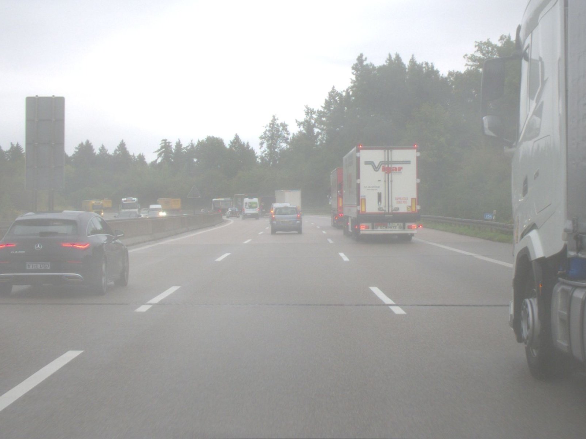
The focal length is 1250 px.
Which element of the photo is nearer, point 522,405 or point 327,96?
point 522,405

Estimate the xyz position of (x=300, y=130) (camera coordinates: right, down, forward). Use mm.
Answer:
(311, -3566, 50456)

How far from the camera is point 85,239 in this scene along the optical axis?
18761 millimetres

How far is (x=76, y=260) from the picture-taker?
60.9 ft

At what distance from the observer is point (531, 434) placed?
8.34 metres

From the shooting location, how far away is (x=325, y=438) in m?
8.29

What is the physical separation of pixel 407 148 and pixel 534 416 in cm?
4131

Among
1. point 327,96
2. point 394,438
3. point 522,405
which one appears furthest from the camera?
point 327,96

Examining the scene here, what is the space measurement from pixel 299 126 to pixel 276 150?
1345 mm

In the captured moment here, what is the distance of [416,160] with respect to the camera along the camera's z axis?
50.3 meters

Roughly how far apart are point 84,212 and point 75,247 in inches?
21.1

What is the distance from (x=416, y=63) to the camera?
4989 centimetres

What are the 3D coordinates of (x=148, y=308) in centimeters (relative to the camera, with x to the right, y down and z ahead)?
(-207, 126, 1791)

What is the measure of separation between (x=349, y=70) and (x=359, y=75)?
1.50ft

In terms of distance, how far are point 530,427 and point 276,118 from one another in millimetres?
42044

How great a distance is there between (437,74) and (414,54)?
1197 mm

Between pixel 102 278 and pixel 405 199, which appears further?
pixel 405 199

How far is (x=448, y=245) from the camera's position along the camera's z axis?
5022cm

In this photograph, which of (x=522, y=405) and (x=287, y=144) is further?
(x=287, y=144)

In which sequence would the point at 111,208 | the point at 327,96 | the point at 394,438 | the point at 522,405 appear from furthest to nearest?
the point at 327,96
the point at 111,208
the point at 522,405
the point at 394,438

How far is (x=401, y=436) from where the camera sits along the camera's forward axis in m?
8.24

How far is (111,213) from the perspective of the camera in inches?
736

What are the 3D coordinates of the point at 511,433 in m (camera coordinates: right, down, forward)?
(1.45, 1.41, 8.29)
